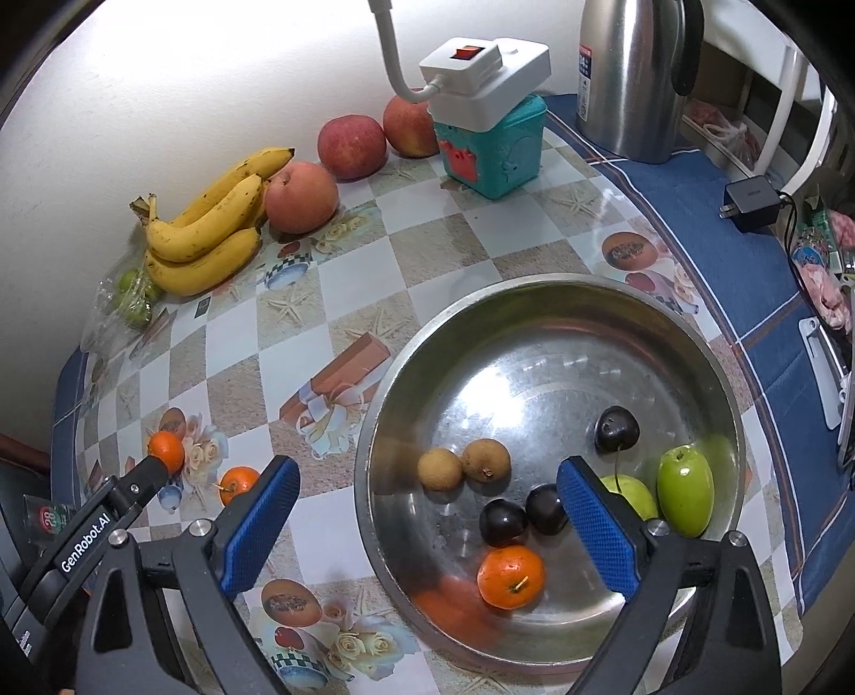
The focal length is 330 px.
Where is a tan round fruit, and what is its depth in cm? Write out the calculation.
Pixel: (485, 459)
Opposite edges: (463, 464), (509, 455)
Size in the image = √((509 - 463)² + (464 - 455)²) = 47 px
True size ≈ 2.5 cm
Depth = focal length · true size / size in the image = 330 · 2.5 / 47 = 17.6 cm
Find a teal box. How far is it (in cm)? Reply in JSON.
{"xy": [497, 160], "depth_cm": 21.4}
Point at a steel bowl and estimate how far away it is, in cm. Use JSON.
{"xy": [523, 363], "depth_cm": 20.2}
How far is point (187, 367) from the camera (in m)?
0.265
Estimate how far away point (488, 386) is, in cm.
20.2
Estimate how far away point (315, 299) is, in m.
0.254
